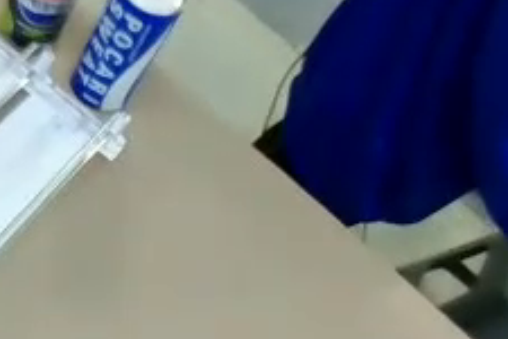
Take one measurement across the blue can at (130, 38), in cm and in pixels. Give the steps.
Actual size ≈ 4.6 cm
Opposite edges: (98, 23), (156, 50)
Size in the image = √((156 - 98)² + (50 - 23)²) = 64 px
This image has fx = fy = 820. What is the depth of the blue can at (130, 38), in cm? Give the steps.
Depth = focal length × actual size / size in the image = 820 × 4.6 / 64 = 58.9 cm
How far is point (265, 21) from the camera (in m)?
2.042
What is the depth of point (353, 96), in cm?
86.7
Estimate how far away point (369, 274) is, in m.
0.694
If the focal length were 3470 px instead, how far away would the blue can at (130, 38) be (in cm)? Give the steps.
Depth = focal length × actual size / size in the image = 3470 × 4.6 / 64 = 249.4 cm
